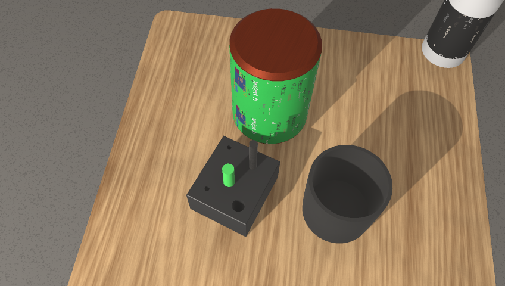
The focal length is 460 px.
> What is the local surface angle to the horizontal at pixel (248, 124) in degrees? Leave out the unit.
90
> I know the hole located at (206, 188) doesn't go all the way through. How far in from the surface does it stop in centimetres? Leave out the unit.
0.3
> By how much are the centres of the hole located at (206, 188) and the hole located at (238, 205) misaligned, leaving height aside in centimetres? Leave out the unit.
3.0
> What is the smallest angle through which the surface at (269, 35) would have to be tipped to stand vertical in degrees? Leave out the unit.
90
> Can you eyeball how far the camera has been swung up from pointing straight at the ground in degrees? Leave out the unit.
28
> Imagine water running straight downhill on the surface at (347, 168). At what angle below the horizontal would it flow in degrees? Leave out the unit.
88
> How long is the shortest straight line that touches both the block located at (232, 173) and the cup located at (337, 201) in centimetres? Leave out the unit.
2.8
